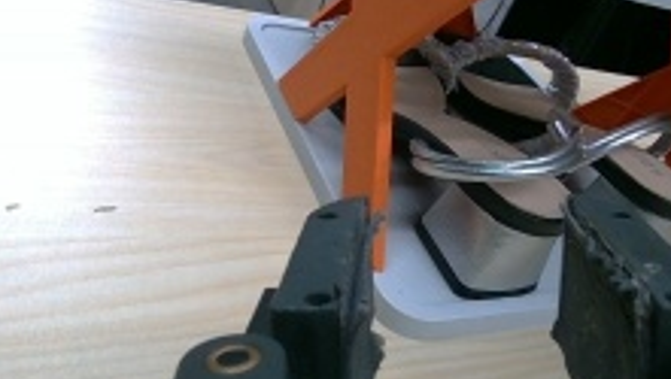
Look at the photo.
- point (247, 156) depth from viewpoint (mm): 340
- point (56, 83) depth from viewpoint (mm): 338
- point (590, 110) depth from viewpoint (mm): 453
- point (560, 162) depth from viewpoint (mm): 257
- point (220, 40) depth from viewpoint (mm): 423
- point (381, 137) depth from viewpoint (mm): 282
